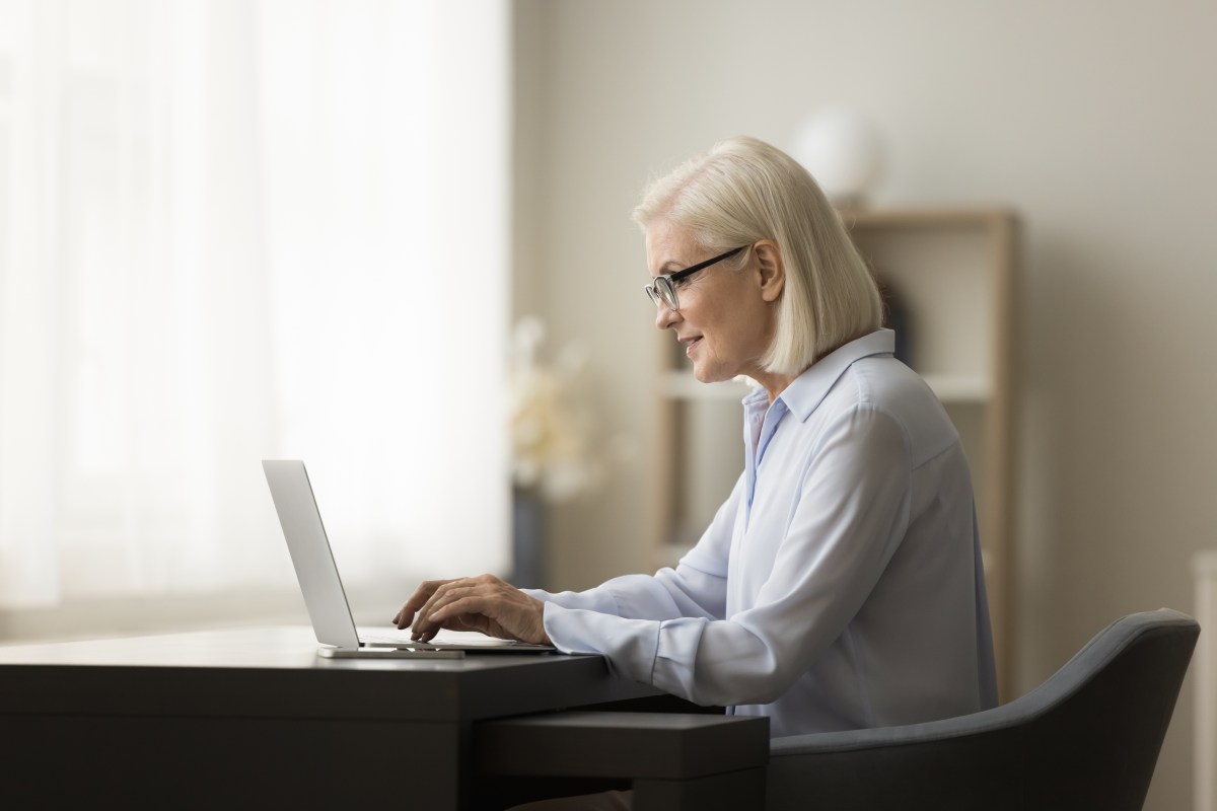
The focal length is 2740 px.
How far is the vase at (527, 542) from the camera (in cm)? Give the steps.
Endpoints: (531, 486), (527, 588)
Real span ≈ 21.1 cm
Apparent span = √((531 − 527)² + (588 − 486)²) = 102 px
Distance = focal length × real span / apparent span = 2740 × 21.1 / 102 = 566.8 cm
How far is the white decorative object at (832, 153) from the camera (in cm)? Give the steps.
Endpoints: (801, 122), (868, 206)
Real span ≈ 20.1 cm
Apparent span = √((868 − 801)² + (206 − 122)²) = 107 px
Distance = focal length × real span / apparent span = 2740 × 20.1 / 107 = 514.7 cm
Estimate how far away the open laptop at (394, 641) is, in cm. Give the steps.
Endpoints: (261, 461), (517, 652)
Real span ≈ 32.2 cm
Apparent span = √((517 − 261)² + (652 − 461)²) = 319 px
Distance = focal length × real span / apparent span = 2740 × 32.2 / 319 = 276.6 cm
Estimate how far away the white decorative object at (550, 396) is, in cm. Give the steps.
Endpoints: (543, 323), (543, 493)
Real span ≈ 35.2 cm
Apparent span = 493 − 323 = 170 px
Distance = focal length × real span / apparent span = 2740 × 35.2 / 170 = 567.3 cm
